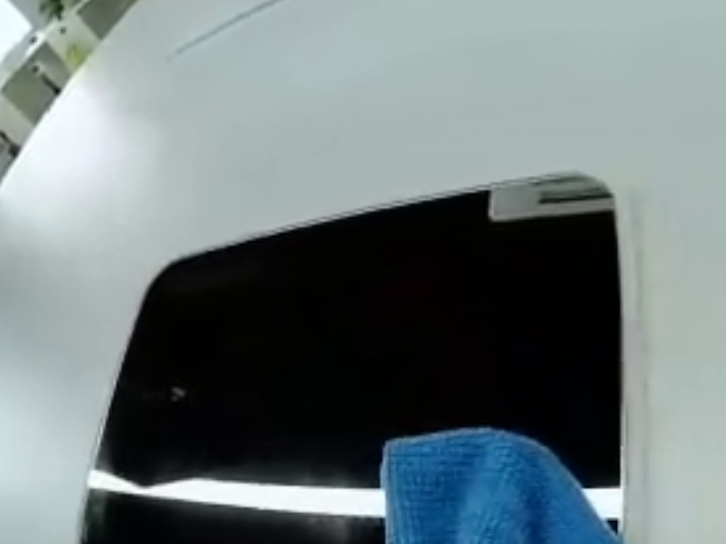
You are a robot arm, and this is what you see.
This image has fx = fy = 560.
Prompt: What distance is the blue cleaning cloth at pixel column 497, row 537 from the camera at?
Response: Estimated at 9.5 centimetres.

Prompt: What distance is the spot at column 555, row 33 from the camera at?
Response: Estimated at 24.0 centimetres.

Prompt: What distance is the spot at column 600, row 532 from the camera at?
Response: Estimated at 9.8 centimetres.

Prompt: What distance is the spot at column 85, row 249 from the camera at?
Response: Estimated at 35.9 centimetres.

Prompt: What distance is the spot at column 51, row 151 from the camera at?
Response: Estimated at 60.0 centimetres.

